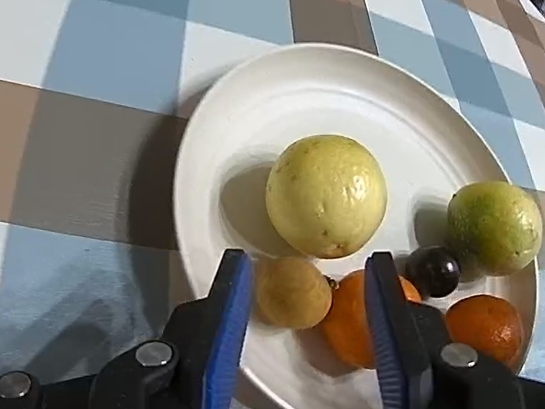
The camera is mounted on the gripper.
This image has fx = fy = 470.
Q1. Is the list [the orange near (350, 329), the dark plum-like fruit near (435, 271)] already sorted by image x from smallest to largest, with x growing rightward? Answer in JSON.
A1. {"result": "yes"}

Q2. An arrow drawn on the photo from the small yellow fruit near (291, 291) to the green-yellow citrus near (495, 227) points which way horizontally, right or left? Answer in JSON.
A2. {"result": "right"}

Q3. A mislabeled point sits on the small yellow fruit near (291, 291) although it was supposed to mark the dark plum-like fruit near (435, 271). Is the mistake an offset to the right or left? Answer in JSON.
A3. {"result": "left"}

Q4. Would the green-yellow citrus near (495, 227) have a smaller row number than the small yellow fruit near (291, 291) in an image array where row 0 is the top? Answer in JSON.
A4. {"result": "yes"}

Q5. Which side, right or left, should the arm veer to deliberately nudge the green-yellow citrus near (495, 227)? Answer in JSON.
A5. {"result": "right"}

